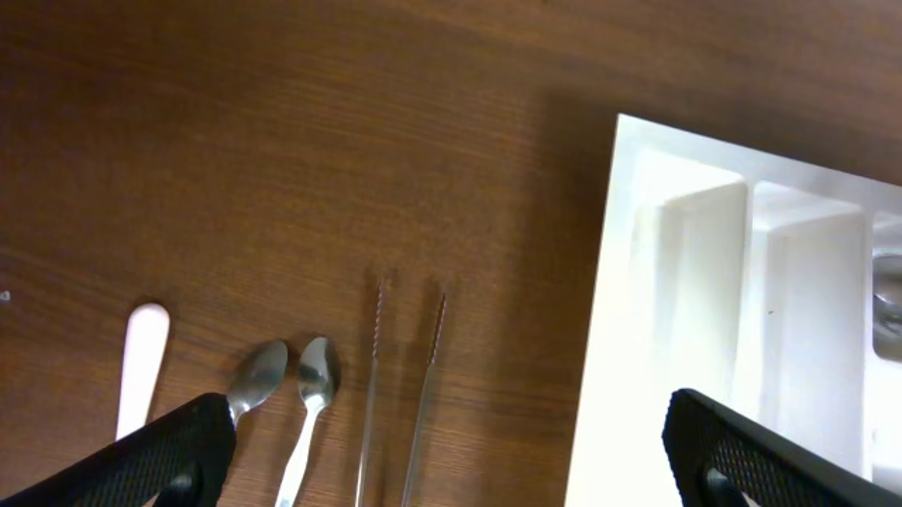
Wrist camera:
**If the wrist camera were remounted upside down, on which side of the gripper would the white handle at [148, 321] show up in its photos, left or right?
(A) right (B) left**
(A) right

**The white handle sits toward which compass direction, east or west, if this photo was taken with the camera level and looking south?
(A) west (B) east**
(B) east

